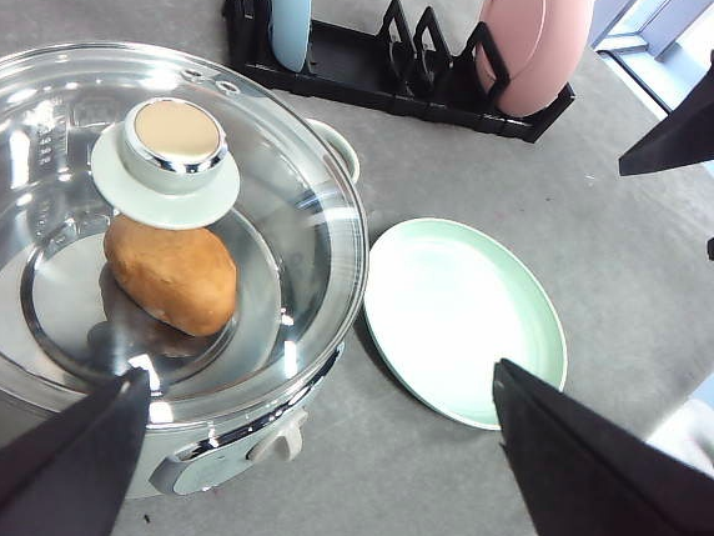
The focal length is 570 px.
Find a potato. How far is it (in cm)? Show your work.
Location: (177, 272)
Endpoints: (110, 267), (235, 288)
Span in the image = √((235 - 110)² + (288 - 267)²) = 127 px
Physical span ≈ 7.5 cm
Depth = focal length × physical span / span in the image = 570 × 7.5 / 127 = 33.7 cm
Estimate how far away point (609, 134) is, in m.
0.844
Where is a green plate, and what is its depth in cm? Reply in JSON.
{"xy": [454, 304], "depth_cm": 54.0}
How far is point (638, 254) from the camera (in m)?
0.698
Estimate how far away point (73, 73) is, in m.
0.343
